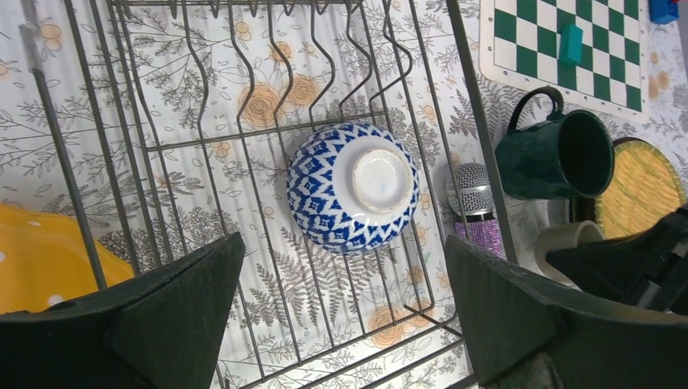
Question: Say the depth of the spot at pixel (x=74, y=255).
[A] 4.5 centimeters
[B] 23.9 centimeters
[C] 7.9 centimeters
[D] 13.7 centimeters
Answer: B

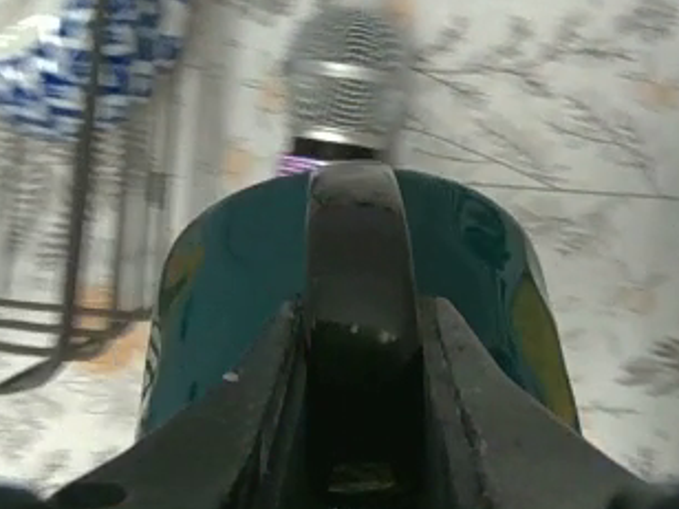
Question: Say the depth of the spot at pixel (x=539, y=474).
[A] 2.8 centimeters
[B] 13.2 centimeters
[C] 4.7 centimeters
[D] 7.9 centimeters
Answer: D

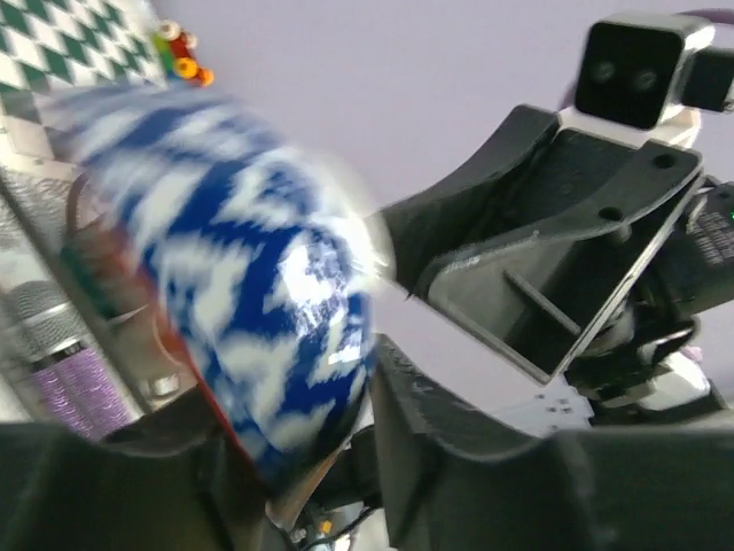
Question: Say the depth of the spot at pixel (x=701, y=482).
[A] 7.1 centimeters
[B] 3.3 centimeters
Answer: B

